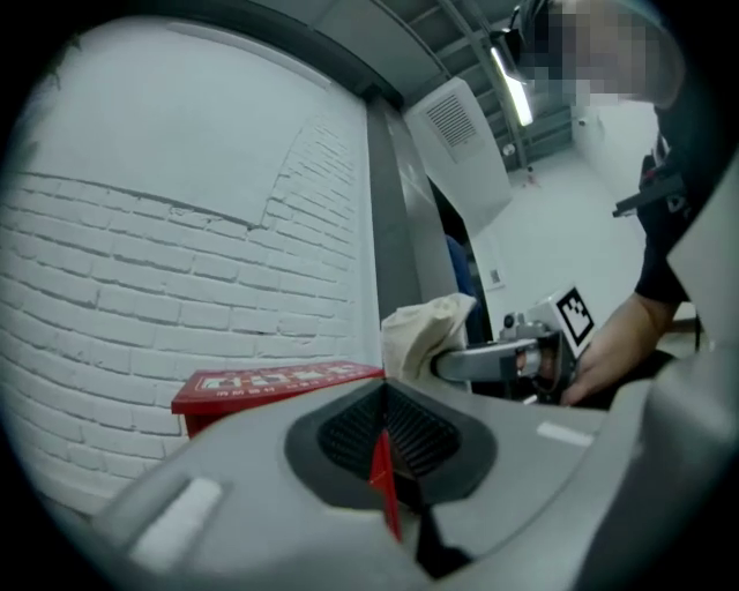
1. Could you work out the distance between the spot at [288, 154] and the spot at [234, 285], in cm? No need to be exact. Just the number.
62
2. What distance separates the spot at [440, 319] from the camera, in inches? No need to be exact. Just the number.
5
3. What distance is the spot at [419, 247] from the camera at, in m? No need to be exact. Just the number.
0.63
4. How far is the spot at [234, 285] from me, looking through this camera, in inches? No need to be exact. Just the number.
15
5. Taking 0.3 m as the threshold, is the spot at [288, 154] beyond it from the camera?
yep
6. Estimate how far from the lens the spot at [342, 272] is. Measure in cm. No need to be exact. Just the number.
65
